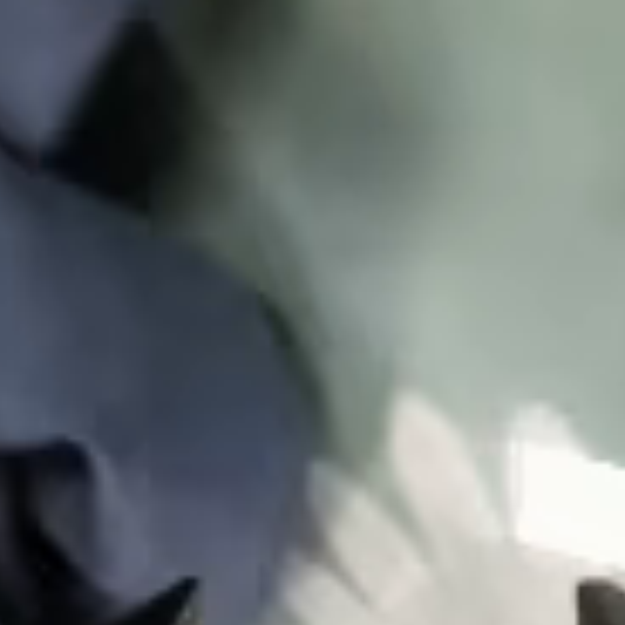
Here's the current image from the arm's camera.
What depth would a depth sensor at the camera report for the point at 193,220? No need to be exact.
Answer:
22 cm
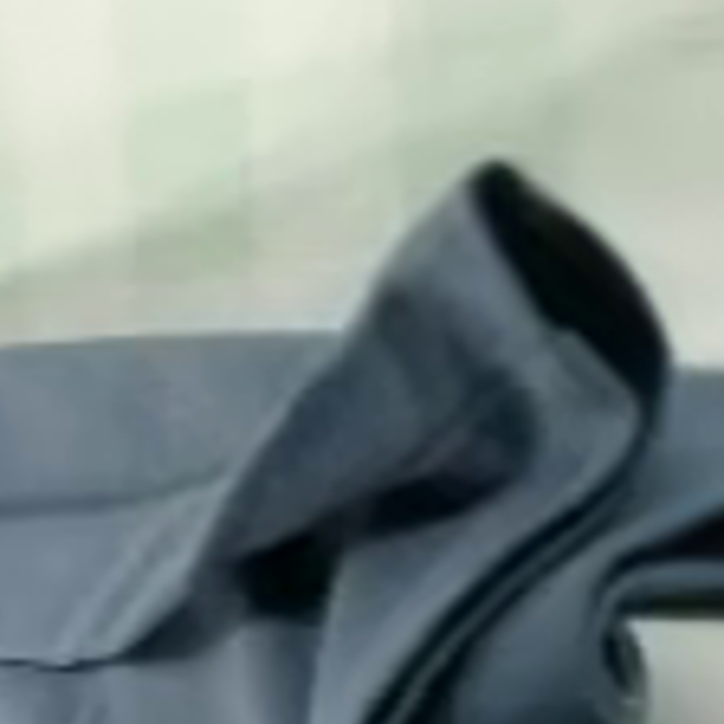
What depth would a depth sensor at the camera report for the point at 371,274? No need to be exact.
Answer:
32 cm
